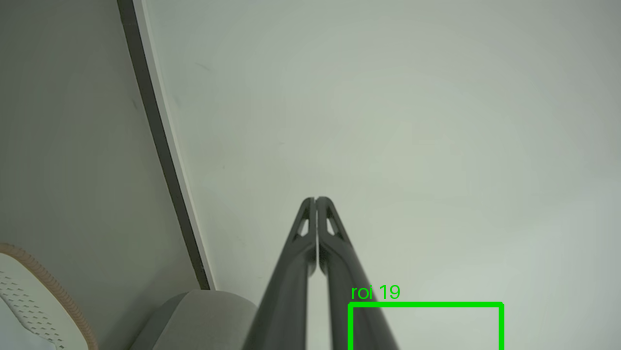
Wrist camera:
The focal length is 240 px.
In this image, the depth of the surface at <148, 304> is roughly 670 millimeters.
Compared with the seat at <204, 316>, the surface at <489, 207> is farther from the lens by 103 millimeters.
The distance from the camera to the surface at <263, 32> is 554 millimeters.
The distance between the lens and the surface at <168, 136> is 668 millimeters.
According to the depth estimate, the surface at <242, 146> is 684 millimeters from the camera.
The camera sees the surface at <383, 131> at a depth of 652 millimeters.
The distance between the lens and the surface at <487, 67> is 566 millimeters.
